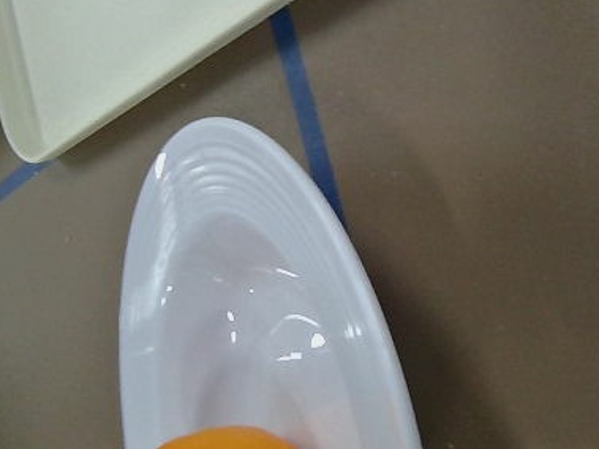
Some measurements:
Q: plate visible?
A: Yep
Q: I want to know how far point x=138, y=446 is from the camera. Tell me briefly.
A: Its depth is about 30cm.
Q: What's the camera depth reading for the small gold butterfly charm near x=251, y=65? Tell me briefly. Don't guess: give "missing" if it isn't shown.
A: missing
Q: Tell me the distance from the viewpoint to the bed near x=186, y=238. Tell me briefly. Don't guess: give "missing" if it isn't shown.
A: missing
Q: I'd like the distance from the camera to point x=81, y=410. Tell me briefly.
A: About 40cm from the camera.
